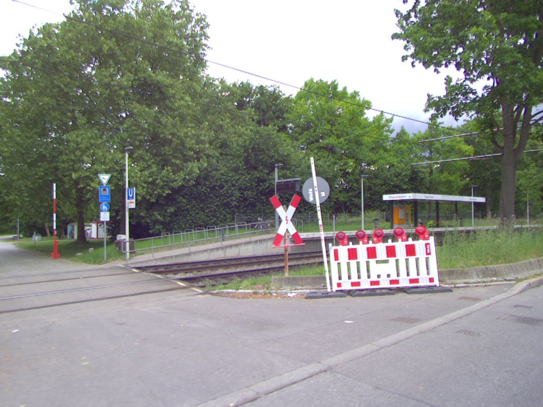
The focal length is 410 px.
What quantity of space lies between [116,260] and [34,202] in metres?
13.0

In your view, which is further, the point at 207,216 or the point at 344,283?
the point at 207,216

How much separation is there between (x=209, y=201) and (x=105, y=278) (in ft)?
53.7

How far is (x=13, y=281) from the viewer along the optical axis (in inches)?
454

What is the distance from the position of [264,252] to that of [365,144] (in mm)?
26004

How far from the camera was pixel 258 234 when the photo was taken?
25.2 metres

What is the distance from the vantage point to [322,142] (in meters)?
43.9

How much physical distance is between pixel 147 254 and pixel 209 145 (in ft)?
42.8

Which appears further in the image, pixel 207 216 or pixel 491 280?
pixel 207 216

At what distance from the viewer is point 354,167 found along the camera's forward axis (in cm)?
4544

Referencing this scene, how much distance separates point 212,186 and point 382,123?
29.3 metres

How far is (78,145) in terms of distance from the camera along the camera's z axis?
2440 centimetres

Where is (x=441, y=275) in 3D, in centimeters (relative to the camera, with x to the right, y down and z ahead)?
(376, 157, 974)

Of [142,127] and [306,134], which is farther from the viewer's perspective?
[306,134]

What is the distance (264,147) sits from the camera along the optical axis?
3041 cm

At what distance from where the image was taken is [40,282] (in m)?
11.3

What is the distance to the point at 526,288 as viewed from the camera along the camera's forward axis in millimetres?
8874

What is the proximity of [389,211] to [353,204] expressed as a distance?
11.8ft

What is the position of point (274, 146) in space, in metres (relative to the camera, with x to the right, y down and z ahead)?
(0.17, -3.91, 29.70)

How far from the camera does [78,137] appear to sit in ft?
79.4

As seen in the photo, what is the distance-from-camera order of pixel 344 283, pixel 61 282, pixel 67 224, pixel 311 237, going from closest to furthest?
pixel 344 283 < pixel 61 282 < pixel 311 237 < pixel 67 224

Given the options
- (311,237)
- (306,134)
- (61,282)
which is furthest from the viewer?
(306,134)

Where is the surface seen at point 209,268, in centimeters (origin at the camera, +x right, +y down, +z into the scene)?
(-250, 250, 1637)
